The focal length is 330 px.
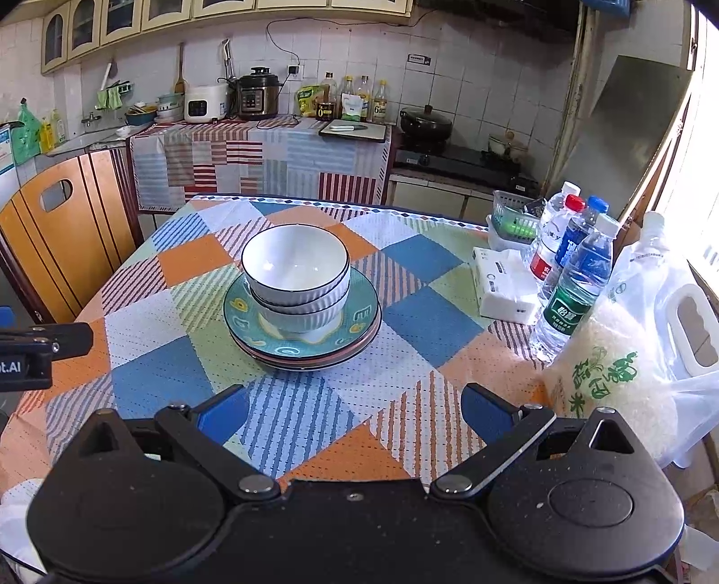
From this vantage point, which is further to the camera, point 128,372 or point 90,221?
point 90,221

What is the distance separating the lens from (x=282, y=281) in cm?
37.5

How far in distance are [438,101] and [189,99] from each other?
131.7cm

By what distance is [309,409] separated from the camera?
36.6 cm

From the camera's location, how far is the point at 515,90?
1365 millimetres

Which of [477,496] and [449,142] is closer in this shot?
[477,496]

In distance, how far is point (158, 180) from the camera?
4.789 feet

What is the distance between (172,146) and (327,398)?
5.221ft

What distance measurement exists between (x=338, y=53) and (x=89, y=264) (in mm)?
1543

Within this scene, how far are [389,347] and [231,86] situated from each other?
1749 mm

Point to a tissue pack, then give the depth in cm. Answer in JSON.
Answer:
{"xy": [503, 288], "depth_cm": 48.3}

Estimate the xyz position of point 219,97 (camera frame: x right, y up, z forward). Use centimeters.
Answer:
(-70.0, 111.3, 137.5)

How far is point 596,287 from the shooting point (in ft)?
1.129

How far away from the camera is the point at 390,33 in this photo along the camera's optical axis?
126.6cm

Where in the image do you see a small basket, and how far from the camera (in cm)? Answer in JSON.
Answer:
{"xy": [512, 220], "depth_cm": 58.0}

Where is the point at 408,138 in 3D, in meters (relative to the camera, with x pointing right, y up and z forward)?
(0.270, 0.859, 1.485)

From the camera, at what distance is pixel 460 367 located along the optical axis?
42.8 centimetres

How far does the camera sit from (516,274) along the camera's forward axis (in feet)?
1.655

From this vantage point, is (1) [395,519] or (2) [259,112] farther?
(2) [259,112]
